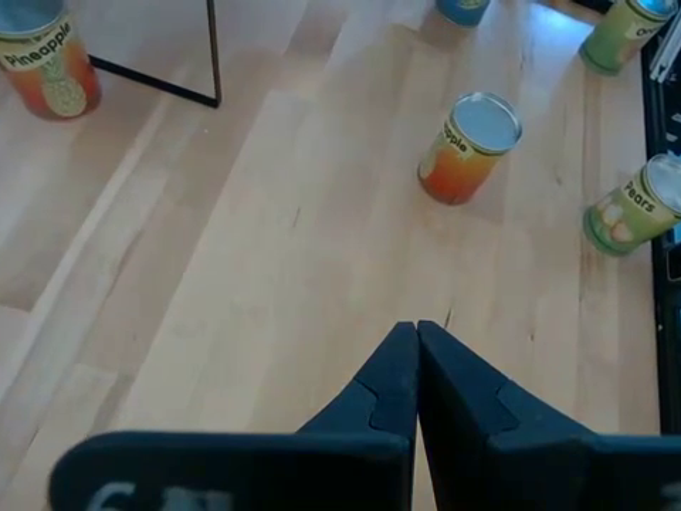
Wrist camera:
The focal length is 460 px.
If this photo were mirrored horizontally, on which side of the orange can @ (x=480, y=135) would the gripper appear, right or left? Right.
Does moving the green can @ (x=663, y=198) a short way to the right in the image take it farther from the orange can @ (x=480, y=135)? Yes.
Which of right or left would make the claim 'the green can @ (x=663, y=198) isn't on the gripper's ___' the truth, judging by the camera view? Left.
